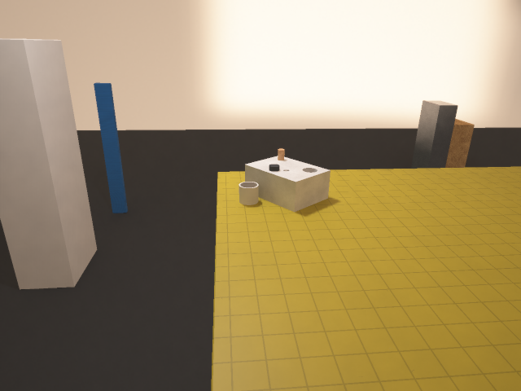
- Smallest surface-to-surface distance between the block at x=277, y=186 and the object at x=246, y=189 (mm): 14
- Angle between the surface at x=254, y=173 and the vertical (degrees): 1
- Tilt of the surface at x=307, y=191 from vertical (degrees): 0
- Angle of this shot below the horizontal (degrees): 22
